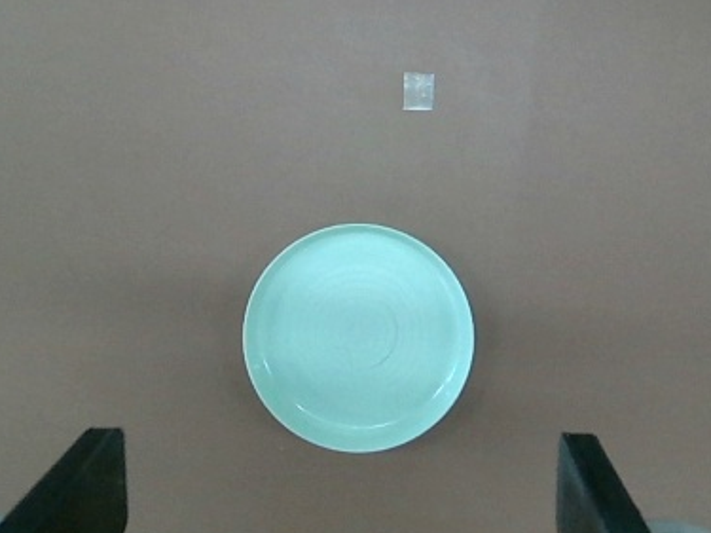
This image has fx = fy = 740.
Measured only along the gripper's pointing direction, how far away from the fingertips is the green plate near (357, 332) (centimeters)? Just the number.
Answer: 43.0
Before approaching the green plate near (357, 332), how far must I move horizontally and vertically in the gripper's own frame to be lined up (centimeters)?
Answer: 1.8 left, 10.8 down
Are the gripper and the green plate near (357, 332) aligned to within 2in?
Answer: nope
